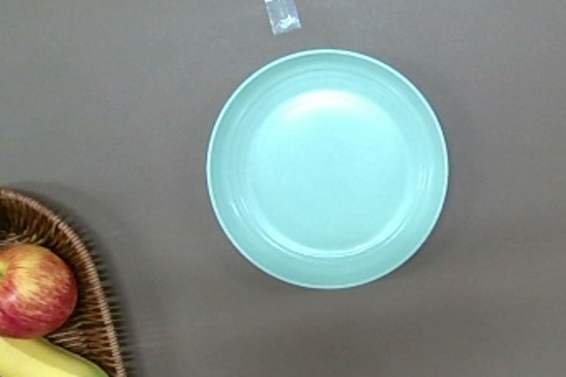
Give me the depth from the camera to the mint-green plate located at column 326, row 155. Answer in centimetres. roughly 54.2 centimetres
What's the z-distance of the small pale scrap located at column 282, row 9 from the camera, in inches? roughly 21.0 inches
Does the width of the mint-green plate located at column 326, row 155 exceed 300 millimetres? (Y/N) N
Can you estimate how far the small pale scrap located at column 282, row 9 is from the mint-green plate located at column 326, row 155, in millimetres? roughly 128 millimetres
